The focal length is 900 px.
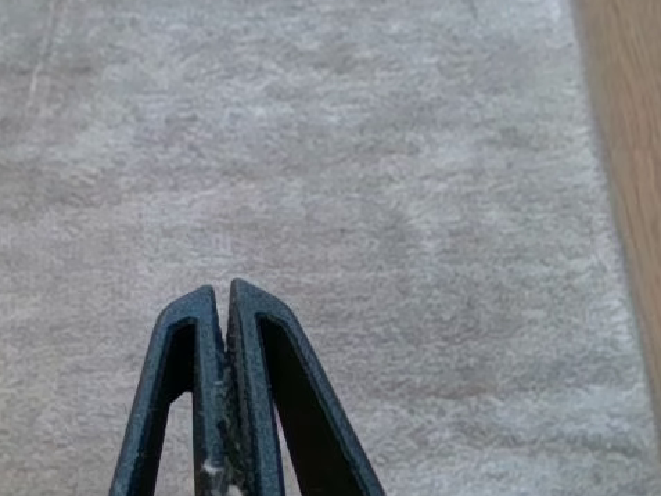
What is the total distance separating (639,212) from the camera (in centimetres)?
79.0

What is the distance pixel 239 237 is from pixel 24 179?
0.612 ft

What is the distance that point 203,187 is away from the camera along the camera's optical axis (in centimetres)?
74.5

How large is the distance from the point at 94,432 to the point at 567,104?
1.559ft

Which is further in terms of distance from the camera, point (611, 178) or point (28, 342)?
point (611, 178)

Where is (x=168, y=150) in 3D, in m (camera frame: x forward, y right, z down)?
(0.755, -0.138, -0.081)

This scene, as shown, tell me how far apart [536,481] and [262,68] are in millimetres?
403

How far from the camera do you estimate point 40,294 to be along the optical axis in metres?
0.689

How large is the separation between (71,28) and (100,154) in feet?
0.430

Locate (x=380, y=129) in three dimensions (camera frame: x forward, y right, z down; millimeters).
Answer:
(787, 36, -96)

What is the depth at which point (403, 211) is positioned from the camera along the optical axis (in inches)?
29.82

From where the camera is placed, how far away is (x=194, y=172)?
749 mm

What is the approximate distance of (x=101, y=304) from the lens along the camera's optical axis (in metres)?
0.692

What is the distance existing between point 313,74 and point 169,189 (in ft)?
0.536

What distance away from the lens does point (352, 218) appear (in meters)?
0.750

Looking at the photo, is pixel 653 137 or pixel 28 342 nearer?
pixel 28 342

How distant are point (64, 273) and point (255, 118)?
209 millimetres

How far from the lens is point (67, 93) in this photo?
0.767 m

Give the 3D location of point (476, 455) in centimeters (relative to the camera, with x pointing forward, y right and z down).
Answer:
(67.7, 10.3, 15.3)

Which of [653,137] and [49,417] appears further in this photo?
[653,137]

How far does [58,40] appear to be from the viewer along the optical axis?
2.586ft
